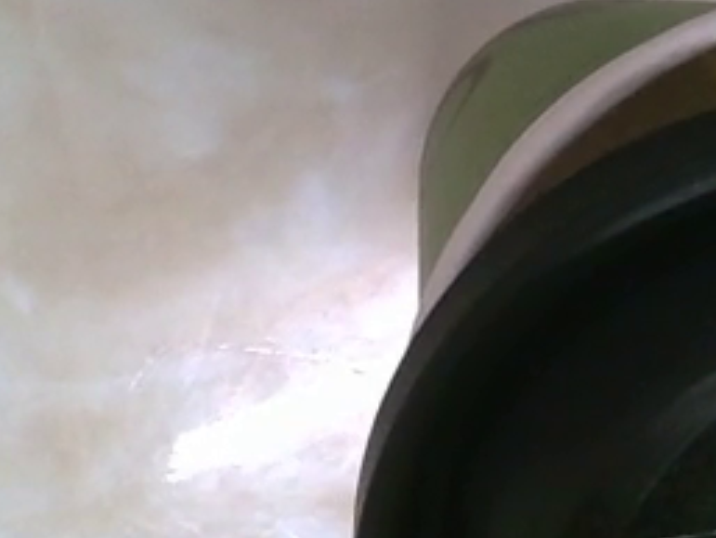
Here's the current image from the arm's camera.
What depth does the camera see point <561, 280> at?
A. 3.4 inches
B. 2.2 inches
A.
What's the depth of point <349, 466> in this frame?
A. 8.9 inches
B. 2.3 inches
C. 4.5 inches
A.
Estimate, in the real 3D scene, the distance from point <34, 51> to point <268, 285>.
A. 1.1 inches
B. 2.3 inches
B.
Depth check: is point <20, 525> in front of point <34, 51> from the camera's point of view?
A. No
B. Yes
A.
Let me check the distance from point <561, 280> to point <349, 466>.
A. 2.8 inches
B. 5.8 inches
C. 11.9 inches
B.
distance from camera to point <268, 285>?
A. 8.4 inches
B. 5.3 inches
A.
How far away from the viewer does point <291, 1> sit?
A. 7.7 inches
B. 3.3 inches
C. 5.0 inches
A.
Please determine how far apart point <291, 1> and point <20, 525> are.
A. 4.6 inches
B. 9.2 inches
A.
